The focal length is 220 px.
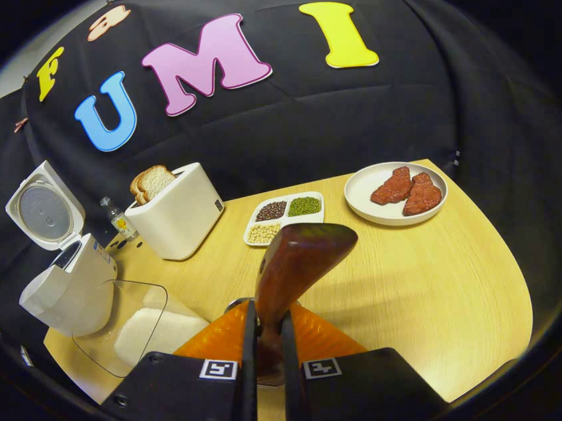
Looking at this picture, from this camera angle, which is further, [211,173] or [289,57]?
[211,173]

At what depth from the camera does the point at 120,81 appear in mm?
446

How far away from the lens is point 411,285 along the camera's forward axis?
0.204 metres

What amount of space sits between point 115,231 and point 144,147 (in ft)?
1.561

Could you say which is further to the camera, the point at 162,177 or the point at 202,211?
the point at 202,211

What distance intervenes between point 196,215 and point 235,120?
12.74 inches

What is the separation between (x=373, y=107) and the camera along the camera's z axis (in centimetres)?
49.3

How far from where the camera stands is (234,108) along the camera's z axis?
526 mm

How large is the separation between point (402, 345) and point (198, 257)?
40.1 centimetres

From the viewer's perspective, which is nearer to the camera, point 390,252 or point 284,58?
point 390,252

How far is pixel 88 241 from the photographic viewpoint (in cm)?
35.2

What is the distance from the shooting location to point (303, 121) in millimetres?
539

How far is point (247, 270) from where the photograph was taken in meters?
0.333

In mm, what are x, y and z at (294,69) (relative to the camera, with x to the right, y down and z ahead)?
(43, -418, 448)

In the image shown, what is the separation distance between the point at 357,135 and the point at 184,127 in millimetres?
514

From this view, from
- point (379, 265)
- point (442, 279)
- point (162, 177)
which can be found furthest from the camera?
point (162, 177)

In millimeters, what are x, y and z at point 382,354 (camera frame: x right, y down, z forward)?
(44, 68, 63)

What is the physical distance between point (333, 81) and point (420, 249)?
500 mm

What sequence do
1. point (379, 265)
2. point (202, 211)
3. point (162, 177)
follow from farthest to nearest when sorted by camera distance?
1. point (202, 211)
2. point (162, 177)
3. point (379, 265)

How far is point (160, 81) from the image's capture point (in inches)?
18.34

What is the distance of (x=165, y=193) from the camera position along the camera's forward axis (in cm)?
37.2

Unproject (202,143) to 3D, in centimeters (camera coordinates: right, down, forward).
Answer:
(-23.6, -23.2, 59.5)

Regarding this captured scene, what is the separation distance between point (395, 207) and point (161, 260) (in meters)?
0.516
